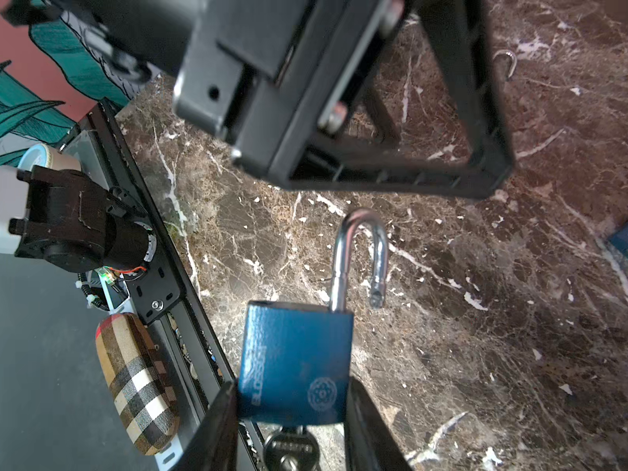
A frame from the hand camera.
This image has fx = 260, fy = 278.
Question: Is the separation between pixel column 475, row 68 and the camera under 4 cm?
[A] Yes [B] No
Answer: [B]

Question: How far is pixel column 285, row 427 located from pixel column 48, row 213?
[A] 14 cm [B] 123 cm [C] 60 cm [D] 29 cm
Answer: [D]

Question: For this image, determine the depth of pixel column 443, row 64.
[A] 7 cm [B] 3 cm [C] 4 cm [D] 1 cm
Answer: [A]

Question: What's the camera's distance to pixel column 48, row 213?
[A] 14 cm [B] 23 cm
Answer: [B]

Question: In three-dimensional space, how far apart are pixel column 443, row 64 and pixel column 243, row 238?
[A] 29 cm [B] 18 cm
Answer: [A]

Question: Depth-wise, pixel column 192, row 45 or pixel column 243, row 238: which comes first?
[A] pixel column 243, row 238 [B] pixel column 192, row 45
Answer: [B]

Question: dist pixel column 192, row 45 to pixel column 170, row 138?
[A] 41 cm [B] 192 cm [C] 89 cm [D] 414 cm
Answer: [A]

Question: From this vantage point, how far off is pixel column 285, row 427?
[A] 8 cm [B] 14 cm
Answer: [A]

